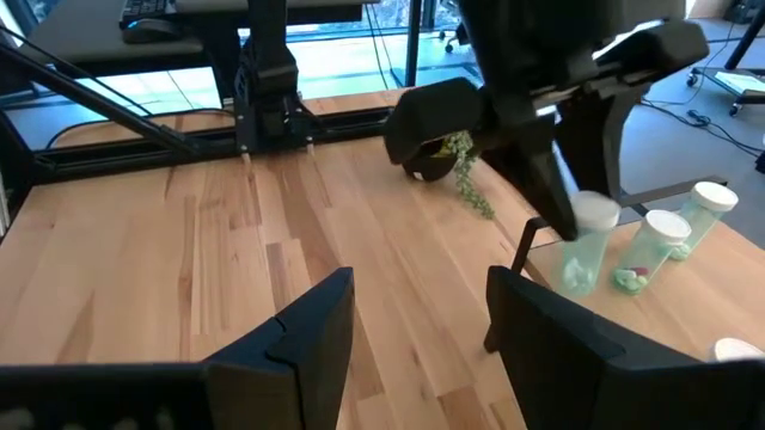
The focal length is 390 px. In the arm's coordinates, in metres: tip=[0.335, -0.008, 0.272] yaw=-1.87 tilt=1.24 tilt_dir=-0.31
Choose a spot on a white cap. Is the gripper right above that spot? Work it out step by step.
White cap: pixel (595, 212)
Going straight down, the gripper lands: below the image
Offset right in the image ≈ 0.106 m
Offset up in the image ≈ 0.097 m
Image right, in the arm's axes = (cos(yaw), sin(yaw)) = (cos(-1.87), sin(-1.87)) = (-0.295, -0.956)
Image up, in the arm's axes = (-sin(yaw), cos(yaw)) = (0.956, -0.295)
Move = offset right × image right + offset up × image up = 0.106 × (-0.295, -0.956) + 0.097 × (0.956, -0.295) = (0.061, -0.130) m
Target = tip + move = (0.335, -0.008) + (0.061, -0.130) = (0.396, -0.138) m
Distance to move = √(0.061² + (-0.130)²) = 0.144 m
Lined up (within 0.02 m)? 0.144 ≥ 0.02, so no
